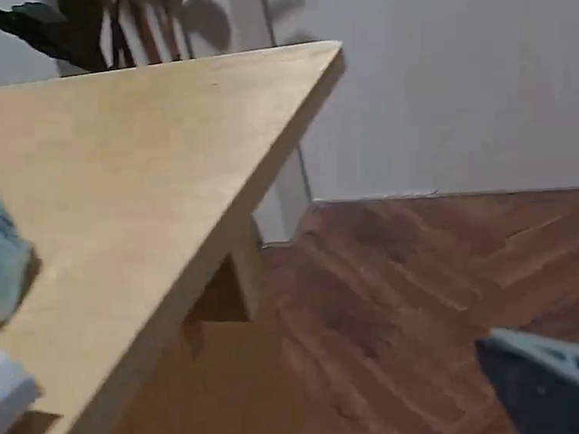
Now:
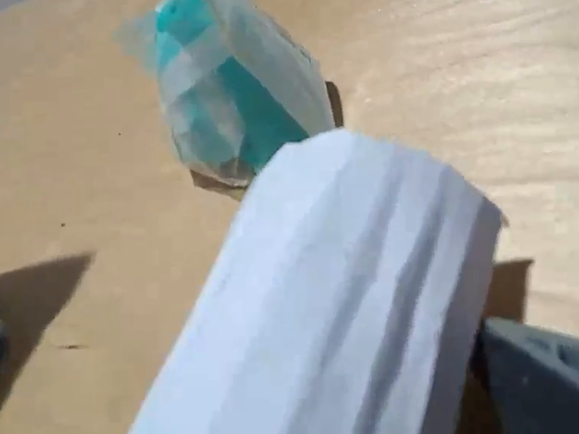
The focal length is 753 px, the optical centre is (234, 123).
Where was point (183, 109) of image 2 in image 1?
out of view
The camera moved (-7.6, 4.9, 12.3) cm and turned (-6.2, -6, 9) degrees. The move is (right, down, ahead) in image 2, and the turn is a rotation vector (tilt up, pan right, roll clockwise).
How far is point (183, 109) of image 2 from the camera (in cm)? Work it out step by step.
Match in image 1: out of view, so can't triangulate
Depth by eye ≈ 19.8 cm
